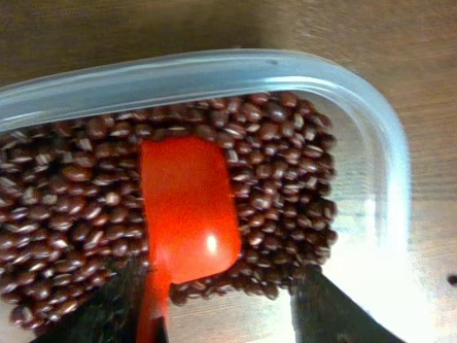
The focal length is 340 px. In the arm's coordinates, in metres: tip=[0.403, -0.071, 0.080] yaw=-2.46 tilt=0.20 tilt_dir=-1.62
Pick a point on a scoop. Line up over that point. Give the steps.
Scoop: pixel (184, 177)
Where the gripper would land: (216, 243)
Gap right in the image ≈ -0.010 m
Gap up in the image ≈ 0.021 m
Image right, in the arm's axes = (cos(yaw), sin(yaw)) = (cos(-2.46), sin(-2.46)) = (-0.777, -0.630)
Image up, in the arm's axes = (-sin(yaw), cos(yaw)) = (0.630, -0.777)
Move = gap right * image right + gap up * image up = -0.010 * (-0.777, -0.630) + 0.021 * (0.630, -0.777) = (0.021, -0.010) m
Target = tip + move = (0.403, -0.071) + (0.021, -0.010) = (0.424, -0.081) m
Length of the move = sqrt(0.021^2 + (-0.010)^2) = 0.023 m
Lined up already (within 0.02 m)? 0.023 >= 0.02, so no
